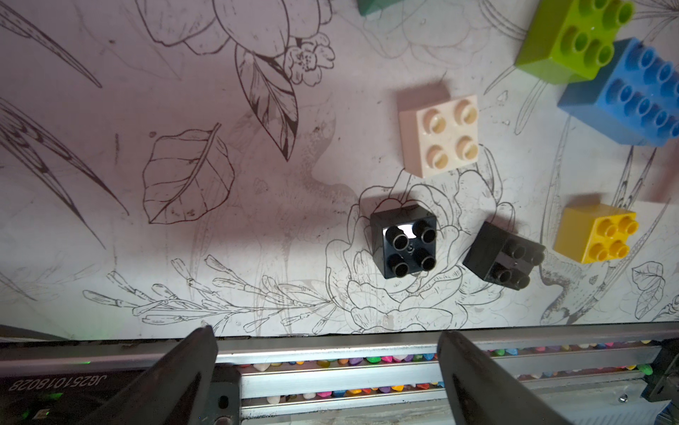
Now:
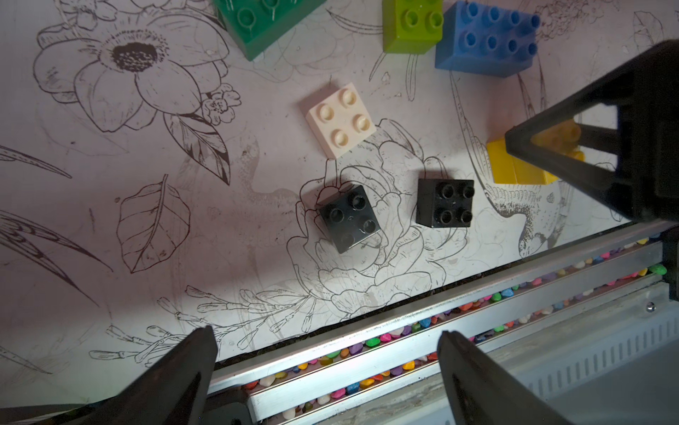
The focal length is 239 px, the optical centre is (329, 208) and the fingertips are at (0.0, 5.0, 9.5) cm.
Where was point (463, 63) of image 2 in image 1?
[593, 115]
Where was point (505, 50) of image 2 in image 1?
[651, 120]
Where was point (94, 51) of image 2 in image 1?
out of view
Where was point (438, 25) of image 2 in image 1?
[602, 62]
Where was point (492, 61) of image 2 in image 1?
[627, 126]
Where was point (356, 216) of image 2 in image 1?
[417, 246]
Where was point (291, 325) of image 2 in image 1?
[303, 324]
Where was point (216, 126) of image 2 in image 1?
[295, 85]
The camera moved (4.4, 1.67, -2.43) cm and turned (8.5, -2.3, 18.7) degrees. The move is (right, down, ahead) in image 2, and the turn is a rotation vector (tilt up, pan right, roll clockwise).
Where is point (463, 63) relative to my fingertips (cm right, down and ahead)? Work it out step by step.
In image 1: (593, 115)
Lens distortion: small
Corrected for the turn = (593, 115) rotated by (-8.5, 2.3, -18.7) degrees = (558, 73)
Shift in x = 558 - 463 = 95 px
Pixels from centre = 558 - 329 = 229 px
Depth = (focal length * move right - pixels from centre * move ahead) / shift = (239 * 4.4 - 229 * (-2.43)) / 95 = (1051.6 - (-556.47)) / 95 = 1608.07 / 95 = 16.9 cm
Right of the camera ≈ 9.5 cm
Down from the camera ≈ -9.7 cm
From the fingertips = (right, down, depth) - fingertips = (9.5, -9.7, 16.9) - (0.0, 5.0, 9.5) = (9.5, -14.7, 7.4) cm
If I closed now, would that point be between the fingertips? no
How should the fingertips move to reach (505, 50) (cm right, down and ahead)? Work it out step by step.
In image 1: (651, 120)
Lens distortion: small
Corrected for the turn = (651, 120) rotated by (-8.5, 2.3, -18.7) degrees = (614, 58)
Shift in x = 614 - 505 = 109 px
Pixels from centre = 614 - 329 = 285 px
Depth = (focal length * move right - pixels from centre * move ahead) / shift = (239 * 4.4 - 285 * (-2.43)) / 109 = (1051.6 - (-692.55)) / 109 = 1744.15 / 109 = 16.0 cm
Right of the camera ≈ 11.9 cm
Down from the camera ≈ -10.0 cm
From the fingertips = (right, down, depth) - fingertips = (11.9, -10.0, 16.0) - (0.0, 5.0, 9.5) = (11.9, -15.0, 6.5) cm
If I closed now, would that point be between the fingertips? no
